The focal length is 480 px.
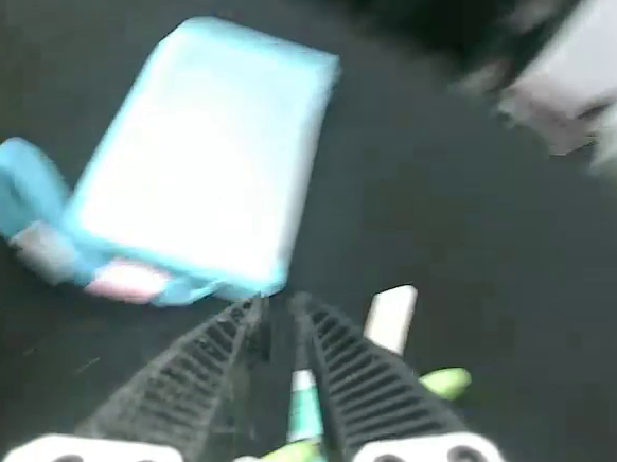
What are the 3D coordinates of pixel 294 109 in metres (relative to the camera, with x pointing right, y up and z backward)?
(-0.011, 0.090, -0.354)

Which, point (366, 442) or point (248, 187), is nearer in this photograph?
point (366, 442)

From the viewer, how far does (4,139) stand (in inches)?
11.33

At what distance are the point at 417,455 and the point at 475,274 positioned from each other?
0.278 m

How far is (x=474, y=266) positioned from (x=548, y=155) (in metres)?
0.143

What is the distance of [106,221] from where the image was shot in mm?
280

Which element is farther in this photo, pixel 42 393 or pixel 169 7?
pixel 169 7

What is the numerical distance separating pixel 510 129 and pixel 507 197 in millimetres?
72

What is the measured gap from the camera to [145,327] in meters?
0.263

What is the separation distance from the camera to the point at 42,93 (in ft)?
1.000

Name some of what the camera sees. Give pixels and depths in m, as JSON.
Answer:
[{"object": "white stick", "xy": [391, 314], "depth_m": 0.305}, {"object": "green marker", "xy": [443, 380], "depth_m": 0.286}, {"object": "teal-and-white pen", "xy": [302, 405], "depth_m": 0.265}]

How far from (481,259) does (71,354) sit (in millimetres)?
266

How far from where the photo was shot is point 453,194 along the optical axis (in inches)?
14.26

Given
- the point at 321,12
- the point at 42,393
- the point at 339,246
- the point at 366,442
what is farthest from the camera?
the point at 321,12

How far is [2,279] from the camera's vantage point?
0.257m

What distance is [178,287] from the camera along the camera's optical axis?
0.909ft

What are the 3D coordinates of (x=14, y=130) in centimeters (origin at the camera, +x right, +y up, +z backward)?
(-17.8, 6.1, -29.0)

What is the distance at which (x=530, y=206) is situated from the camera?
0.377 m
